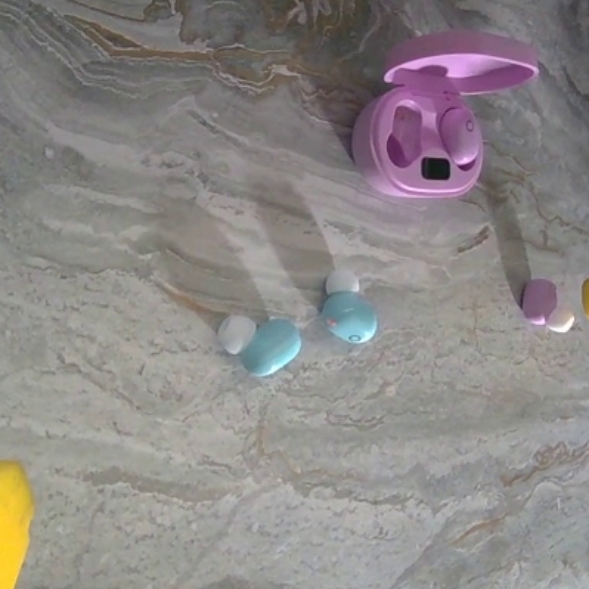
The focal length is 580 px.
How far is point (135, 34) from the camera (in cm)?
17.4
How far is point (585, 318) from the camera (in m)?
0.309
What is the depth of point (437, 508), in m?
0.247
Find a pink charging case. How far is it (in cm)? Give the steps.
Pixel: (427, 138)
Endpoints: (389, 195), (480, 33)
Size in the image = sqrt((480 - 389)**2 + (195 - 33)**2) = 186 px
Physical size ~ 6.3 cm
Distance = focal length * physical size / size in the image = 580 * 6.3 / 186 = 19.6 cm
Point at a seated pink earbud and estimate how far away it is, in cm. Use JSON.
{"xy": [459, 138], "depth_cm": 22.1}
